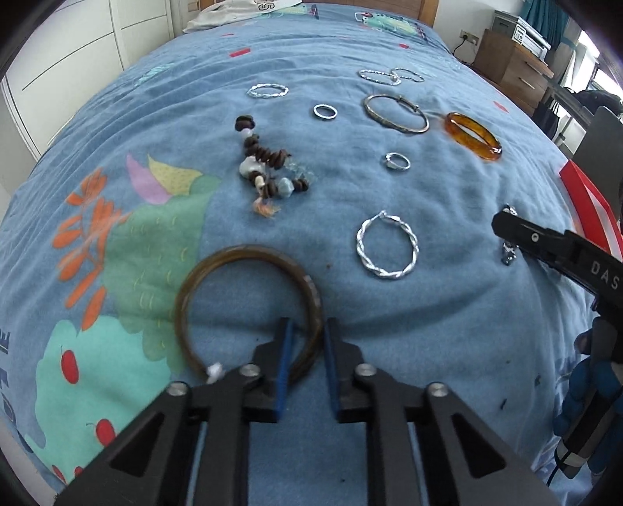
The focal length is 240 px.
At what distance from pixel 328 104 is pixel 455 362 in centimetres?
22.7

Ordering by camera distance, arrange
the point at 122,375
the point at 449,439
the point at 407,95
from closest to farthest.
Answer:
1. the point at 449,439
2. the point at 122,375
3. the point at 407,95

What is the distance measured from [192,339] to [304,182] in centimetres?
11.0

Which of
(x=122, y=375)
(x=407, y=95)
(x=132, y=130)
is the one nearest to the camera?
(x=122, y=375)

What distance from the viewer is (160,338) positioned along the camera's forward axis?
10.1cm

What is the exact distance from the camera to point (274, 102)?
0.610 feet

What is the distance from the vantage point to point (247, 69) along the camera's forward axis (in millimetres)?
220

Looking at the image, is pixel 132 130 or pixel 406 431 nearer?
pixel 406 431

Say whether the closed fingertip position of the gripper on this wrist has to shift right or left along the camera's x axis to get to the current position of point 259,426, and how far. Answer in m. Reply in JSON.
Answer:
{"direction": "left", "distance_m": 0.022}

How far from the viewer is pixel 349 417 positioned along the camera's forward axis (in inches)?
2.57

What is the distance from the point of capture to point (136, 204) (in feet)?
0.437

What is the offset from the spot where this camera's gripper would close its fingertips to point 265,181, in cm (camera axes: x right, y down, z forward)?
(-2.6, -8.3, 0.6)

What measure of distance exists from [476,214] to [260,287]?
15.8cm

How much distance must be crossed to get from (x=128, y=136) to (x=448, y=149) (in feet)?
1.014

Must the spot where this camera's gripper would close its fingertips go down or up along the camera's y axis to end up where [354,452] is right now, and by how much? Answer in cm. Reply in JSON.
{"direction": "down", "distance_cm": 5.3}

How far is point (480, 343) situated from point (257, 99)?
264 millimetres

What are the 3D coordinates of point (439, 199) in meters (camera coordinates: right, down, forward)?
(0.092, -0.045, 0.147)

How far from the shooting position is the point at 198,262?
118mm

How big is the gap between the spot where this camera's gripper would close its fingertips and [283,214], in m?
0.063

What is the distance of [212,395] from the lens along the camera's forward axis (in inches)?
2.64

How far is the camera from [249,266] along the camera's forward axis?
121mm

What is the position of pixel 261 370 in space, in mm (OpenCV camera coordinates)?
(-17, 38, 78)

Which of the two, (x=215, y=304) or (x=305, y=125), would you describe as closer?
(x=215, y=304)

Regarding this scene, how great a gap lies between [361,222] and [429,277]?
5.1 cm

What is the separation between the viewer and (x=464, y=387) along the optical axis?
0.307 feet

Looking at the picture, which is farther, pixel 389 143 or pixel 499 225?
pixel 389 143

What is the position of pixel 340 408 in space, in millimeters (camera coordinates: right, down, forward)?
(10, 46, 64)
